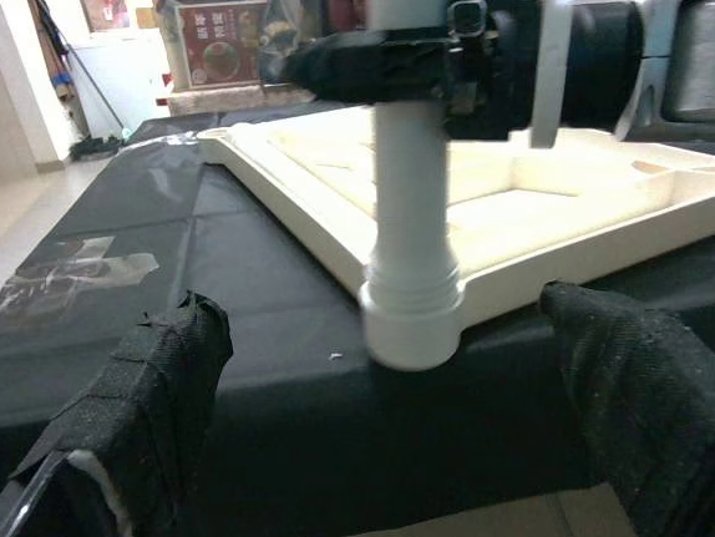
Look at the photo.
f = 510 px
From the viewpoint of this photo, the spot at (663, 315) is 3.0 inches away.
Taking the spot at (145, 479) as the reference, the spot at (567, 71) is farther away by 4.0 inches.
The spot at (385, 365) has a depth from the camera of 10.9 inches.
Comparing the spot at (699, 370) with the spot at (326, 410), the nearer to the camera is the spot at (699, 370).
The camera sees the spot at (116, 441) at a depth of 2.4 inches.
